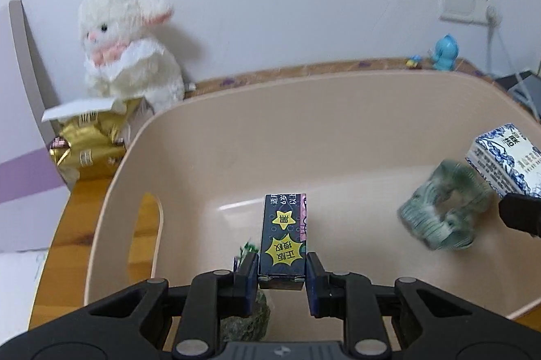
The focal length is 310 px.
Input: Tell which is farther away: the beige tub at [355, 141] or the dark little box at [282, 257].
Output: The beige tub is farther.
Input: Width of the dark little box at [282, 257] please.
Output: Maybe 0.022 meters.
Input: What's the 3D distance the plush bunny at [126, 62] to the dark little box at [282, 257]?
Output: 0.364 meters or so.
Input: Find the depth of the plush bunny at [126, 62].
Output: Depth: 0.355 meters.
